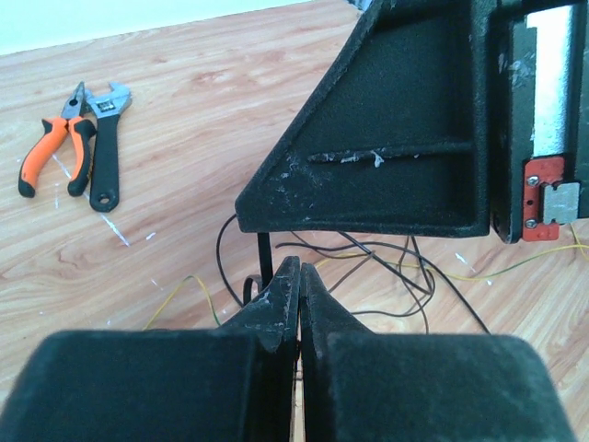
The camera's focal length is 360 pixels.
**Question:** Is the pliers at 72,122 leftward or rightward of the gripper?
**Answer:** left

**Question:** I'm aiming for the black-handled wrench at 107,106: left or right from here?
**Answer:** left

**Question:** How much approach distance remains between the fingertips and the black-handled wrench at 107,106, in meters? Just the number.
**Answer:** 0.268

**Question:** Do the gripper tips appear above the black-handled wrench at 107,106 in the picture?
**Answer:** no

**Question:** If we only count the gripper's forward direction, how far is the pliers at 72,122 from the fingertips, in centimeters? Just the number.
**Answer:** 22.3

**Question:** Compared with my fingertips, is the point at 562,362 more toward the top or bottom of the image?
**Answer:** bottom

